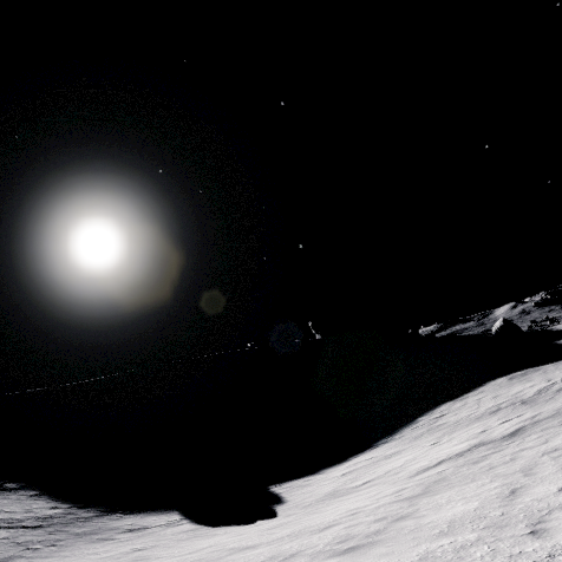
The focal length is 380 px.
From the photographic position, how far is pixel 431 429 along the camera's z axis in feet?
80.3

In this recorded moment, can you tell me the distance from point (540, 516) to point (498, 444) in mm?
9729

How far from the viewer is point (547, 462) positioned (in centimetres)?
907

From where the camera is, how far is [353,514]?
9.72 metres

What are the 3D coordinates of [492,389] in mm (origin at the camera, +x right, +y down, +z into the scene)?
(16625, 8910, 31189)

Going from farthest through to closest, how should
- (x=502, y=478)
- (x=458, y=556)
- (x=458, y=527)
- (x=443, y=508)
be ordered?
1. (x=502, y=478)
2. (x=443, y=508)
3. (x=458, y=527)
4. (x=458, y=556)

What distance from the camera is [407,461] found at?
17346mm

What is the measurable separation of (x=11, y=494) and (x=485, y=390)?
38277 millimetres

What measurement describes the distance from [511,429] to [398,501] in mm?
8943

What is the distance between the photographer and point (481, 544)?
4972mm

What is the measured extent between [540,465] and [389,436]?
19.3m

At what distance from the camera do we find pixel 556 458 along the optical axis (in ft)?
29.9

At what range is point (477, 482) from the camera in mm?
9007

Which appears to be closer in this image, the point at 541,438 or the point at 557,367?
the point at 541,438

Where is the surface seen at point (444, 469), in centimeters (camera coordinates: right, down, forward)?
(544, 647, 1278)

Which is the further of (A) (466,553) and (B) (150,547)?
(B) (150,547)

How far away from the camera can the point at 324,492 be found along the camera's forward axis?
16.3m

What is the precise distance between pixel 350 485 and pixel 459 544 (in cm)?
1224

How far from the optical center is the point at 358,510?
1013 cm

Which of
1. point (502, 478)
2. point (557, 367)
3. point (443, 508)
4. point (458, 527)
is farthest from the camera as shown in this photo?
point (557, 367)

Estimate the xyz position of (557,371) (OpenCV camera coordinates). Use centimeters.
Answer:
(2009, 696, 2942)

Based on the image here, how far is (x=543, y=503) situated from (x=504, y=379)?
33099 millimetres

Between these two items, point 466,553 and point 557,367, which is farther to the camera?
point 557,367
